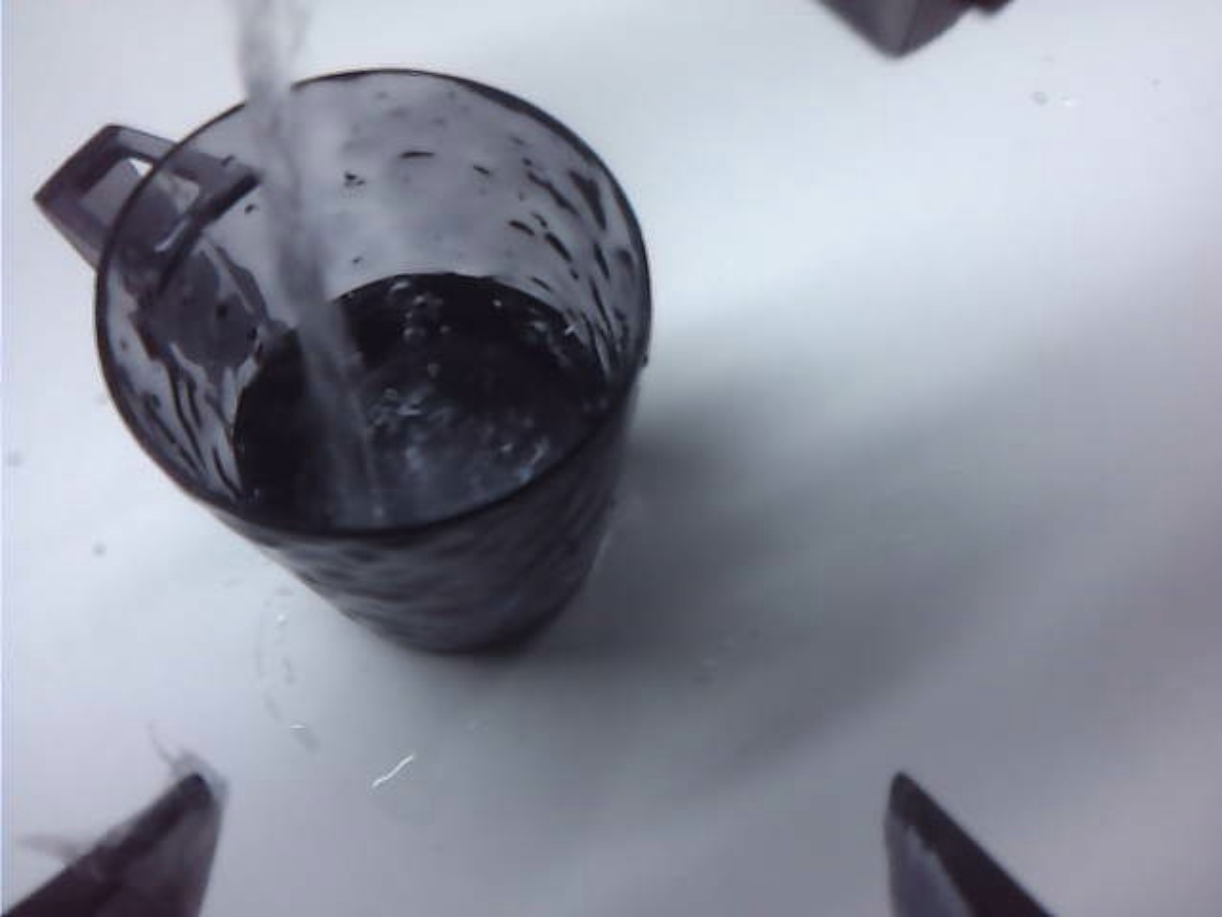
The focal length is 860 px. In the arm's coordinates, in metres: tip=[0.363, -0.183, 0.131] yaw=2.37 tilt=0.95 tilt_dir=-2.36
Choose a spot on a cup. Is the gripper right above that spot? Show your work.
Cup: pixel (443, 190)
Where the gripper would land: (566, 842)
Gap right in the picture: about -0.025 m
Gap up in the picture: about 0.103 m
Picture right, in the arm's axes = (cos(yaw), sin(yaw)) = (cos(2.37), sin(2.37)) = (-0.717, 0.697)
Picture up, in the arm's axes = (-sin(yaw), cos(yaw)) = (-0.697, -0.717)
Move = gap right * picture right + gap up * picture up = -0.025 * (-0.717, 0.697) + 0.103 * (-0.697, -0.717) = (-0.054, -0.091) m
Goal = tip + move = (0.363, -0.183) + (-0.054, -0.091) = (0.309, -0.274) m
Length of the move = sqrt((-0.054)^2 + (-0.091)^2) = 0.106 m
Lined up (within 0.02 m)? 0.106 >= 0.02, so no
